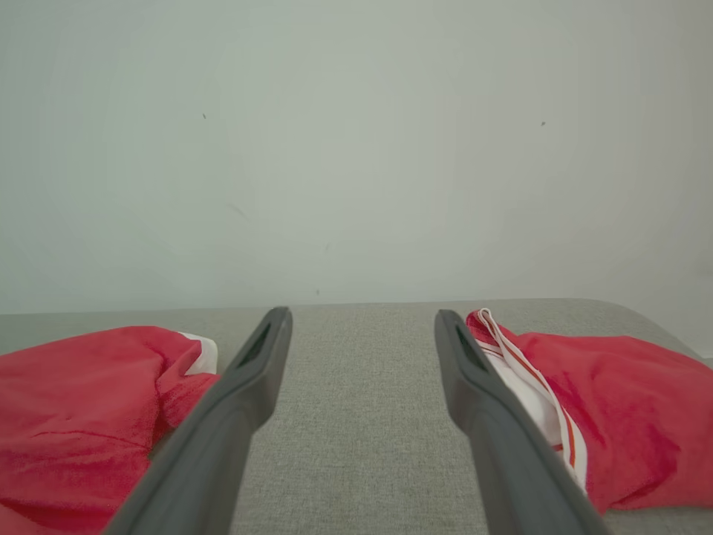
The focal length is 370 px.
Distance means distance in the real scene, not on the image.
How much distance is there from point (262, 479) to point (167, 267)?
1.861ft

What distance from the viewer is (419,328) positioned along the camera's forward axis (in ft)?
1.238

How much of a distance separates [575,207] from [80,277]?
933 millimetres

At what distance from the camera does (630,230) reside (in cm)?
56.1

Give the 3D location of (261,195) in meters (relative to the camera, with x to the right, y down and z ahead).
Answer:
(-0.159, -0.121, 0.617)

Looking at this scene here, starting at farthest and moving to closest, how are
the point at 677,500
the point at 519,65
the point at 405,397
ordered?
the point at 519,65 → the point at 405,397 → the point at 677,500

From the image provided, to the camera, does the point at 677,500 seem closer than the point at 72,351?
Yes

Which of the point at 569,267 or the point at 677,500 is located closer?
the point at 677,500

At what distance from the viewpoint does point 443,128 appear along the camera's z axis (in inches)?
21.16

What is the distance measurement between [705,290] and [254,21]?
83.2 cm

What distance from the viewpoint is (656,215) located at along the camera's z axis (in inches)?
21.41

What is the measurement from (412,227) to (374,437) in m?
0.407

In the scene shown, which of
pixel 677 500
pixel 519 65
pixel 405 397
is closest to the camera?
pixel 677 500

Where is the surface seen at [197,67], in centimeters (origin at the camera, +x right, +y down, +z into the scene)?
(-23.9, -30.2, 54.9)

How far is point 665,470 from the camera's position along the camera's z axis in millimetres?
204

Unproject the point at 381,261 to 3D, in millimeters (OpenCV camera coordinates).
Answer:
(44, -11, 642)

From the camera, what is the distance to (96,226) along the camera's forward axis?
689 millimetres

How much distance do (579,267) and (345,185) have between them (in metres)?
0.414

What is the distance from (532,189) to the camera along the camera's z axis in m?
0.558

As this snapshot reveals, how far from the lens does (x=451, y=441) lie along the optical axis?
248 millimetres

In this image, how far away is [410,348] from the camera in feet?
1.137

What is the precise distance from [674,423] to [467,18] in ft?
1.648

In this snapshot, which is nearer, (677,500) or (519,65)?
(677,500)
